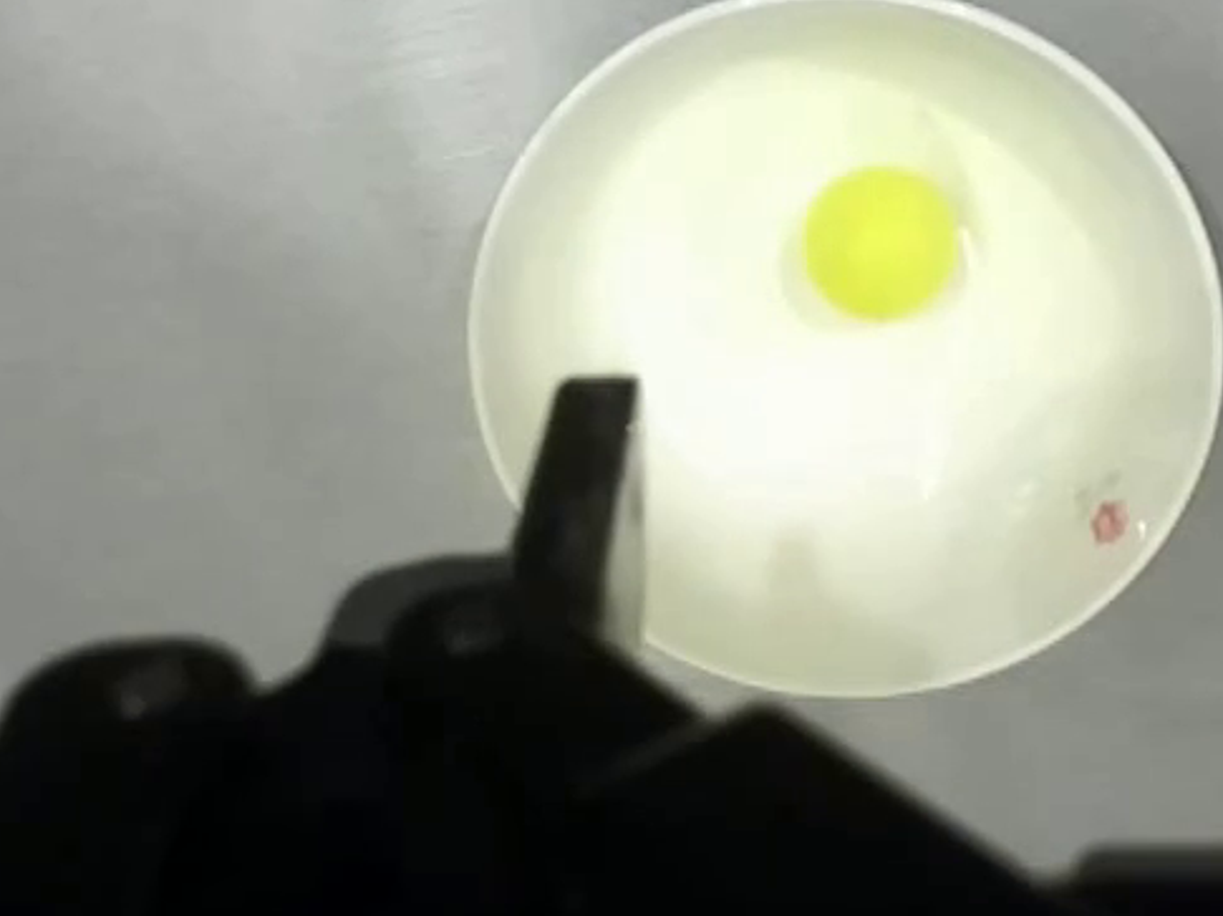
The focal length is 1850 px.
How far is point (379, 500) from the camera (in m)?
0.535
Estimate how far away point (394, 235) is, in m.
0.512
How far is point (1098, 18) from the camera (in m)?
0.483
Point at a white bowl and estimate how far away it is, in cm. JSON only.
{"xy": [919, 478], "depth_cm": 49.3}
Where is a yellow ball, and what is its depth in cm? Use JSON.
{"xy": [883, 218], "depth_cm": 46.4}
